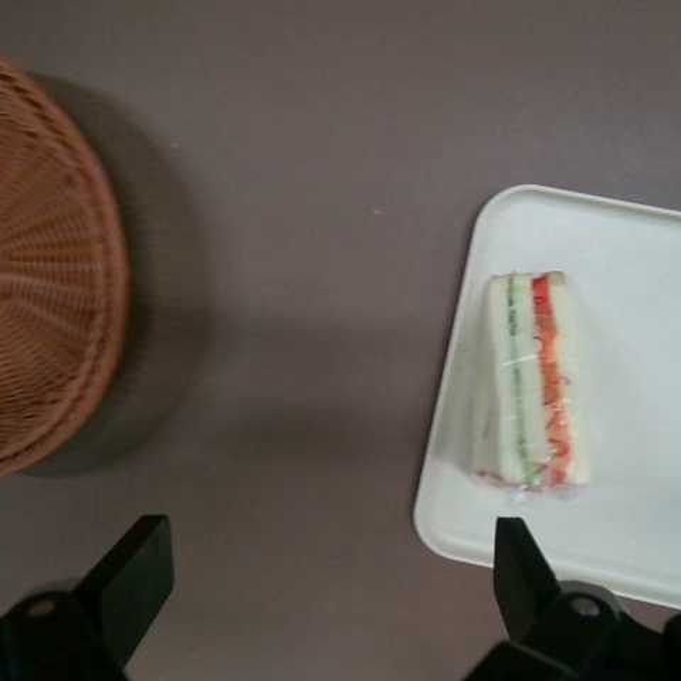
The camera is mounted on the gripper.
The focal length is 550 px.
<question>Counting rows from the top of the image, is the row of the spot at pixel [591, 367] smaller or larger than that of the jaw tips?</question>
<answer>Smaller</answer>
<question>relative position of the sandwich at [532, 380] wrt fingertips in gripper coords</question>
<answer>Right: 10.1 cm, up: 0.8 cm, forward: 15.3 cm</answer>
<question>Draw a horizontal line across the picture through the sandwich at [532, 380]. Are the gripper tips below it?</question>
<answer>Yes</answer>
